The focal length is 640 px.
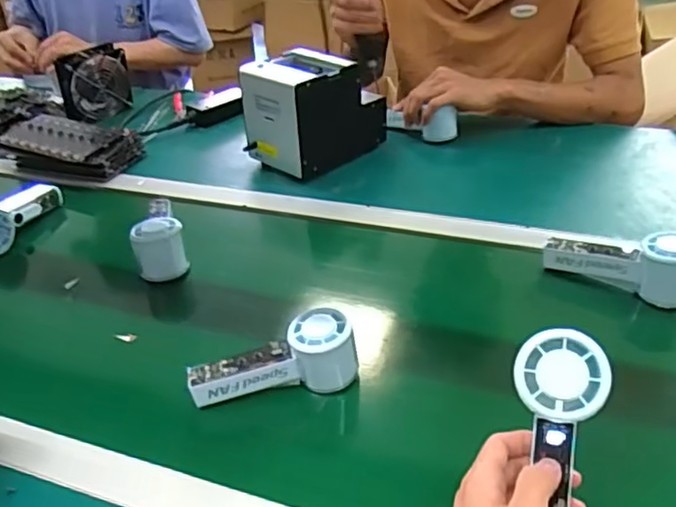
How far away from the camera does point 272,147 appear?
0.936 meters

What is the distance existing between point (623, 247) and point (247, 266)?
52.5 centimetres

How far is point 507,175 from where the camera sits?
921mm

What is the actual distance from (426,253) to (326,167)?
423mm

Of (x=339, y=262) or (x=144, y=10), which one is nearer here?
(x=339, y=262)

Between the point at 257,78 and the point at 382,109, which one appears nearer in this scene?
the point at 257,78

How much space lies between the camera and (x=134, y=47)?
135.9 centimetres

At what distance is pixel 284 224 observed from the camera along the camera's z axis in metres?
1.010

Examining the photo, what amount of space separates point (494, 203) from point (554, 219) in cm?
8.7

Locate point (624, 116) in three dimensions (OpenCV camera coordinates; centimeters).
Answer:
(46.0, -22.0, 102.2)

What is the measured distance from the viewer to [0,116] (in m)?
1.135

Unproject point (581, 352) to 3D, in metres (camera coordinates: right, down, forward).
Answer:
(0.156, 0.064, 0.408)

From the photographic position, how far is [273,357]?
0.568 m

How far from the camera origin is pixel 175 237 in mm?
733

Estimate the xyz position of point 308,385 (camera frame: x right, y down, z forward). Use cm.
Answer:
(-2.7, 12.2, 58.7)

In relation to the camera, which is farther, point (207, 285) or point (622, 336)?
point (207, 285)

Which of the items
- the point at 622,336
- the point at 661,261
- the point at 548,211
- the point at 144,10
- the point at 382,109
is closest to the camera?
the point at 661,261

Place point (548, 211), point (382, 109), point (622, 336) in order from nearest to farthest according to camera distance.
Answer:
point (622, 336)
point (548, 211)
point (382, 109)

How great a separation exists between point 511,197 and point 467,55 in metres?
0.388

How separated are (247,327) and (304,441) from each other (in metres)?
0.304

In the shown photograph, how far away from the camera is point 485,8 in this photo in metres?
1.085

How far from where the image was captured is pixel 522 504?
0.378 metres

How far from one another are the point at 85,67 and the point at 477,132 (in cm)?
69.8
